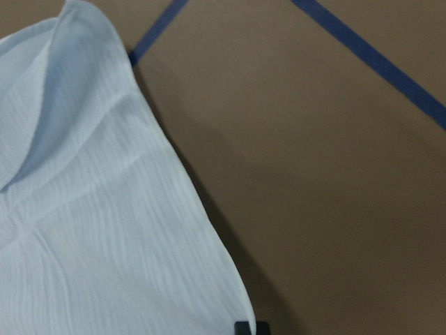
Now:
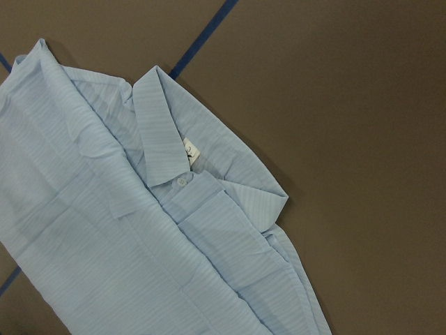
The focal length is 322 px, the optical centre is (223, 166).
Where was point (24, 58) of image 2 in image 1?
out of view
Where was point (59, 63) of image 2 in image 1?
out of view
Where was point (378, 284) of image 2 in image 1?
out of view
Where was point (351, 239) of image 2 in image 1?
out of view
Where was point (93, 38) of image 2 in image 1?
out of view
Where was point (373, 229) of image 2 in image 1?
out of view
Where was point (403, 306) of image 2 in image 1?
out of view
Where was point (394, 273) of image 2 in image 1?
out of view
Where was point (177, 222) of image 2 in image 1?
out of view
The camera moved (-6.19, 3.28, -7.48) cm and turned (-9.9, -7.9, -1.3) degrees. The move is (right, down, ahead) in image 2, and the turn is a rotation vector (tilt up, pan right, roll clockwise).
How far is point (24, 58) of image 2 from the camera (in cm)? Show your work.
Match in image 1: out of view, so can't triangulate
Estimated depth ≈ 43.3 cm
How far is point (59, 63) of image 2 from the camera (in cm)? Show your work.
Match in image 1: out of view, so can't triangulate
Estimated depth ≈ 41.3 cm
